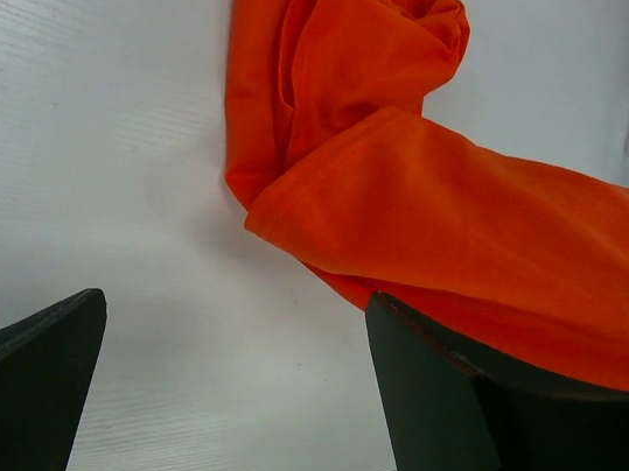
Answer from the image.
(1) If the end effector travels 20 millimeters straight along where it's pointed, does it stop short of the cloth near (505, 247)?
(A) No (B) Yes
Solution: (B) Yes
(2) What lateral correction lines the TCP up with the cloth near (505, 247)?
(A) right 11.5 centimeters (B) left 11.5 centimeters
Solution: (A) right 11.5 centimeters
